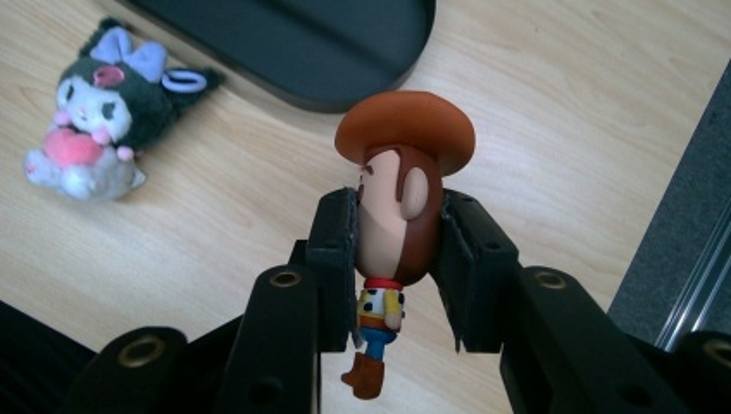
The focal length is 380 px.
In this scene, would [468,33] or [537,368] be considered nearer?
[537,368]

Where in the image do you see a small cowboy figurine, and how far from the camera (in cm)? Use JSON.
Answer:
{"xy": [397, 214], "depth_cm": 9.3}

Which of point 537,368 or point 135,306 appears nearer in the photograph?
point 537,368

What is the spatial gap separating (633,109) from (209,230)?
0.352 meters

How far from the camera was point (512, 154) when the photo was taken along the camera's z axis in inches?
11.72

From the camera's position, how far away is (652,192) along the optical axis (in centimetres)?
30.2

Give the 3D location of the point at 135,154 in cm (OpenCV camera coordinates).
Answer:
(-16.3, -3.7, 26.5)

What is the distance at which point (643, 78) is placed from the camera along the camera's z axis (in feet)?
1.011

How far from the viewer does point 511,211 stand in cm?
29.5

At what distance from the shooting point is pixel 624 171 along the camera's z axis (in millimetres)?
302

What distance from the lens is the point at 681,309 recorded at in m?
0.985

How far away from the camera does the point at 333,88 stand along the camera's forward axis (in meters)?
0.292

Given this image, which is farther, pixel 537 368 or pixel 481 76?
pixel 481 76

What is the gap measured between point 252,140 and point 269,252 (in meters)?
0.087

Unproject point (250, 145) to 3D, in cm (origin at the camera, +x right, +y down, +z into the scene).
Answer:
(-8.7, -4.7, 28.7)

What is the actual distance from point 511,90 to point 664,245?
38.82 inches

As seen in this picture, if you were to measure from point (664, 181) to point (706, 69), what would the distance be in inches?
4.05

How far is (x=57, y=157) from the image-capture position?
8.99 inches
